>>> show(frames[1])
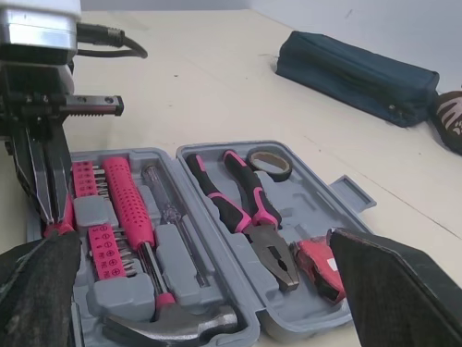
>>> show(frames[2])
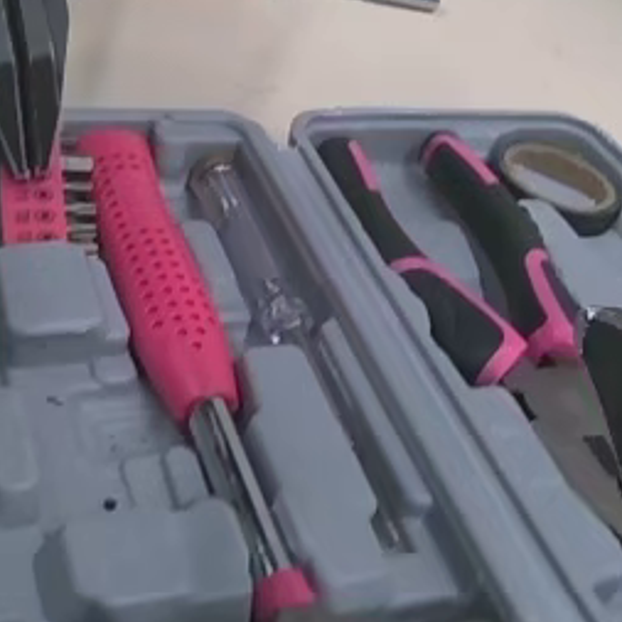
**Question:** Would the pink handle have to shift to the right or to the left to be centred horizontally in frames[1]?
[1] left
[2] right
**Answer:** [2]

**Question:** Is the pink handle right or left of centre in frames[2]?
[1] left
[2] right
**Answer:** [1]

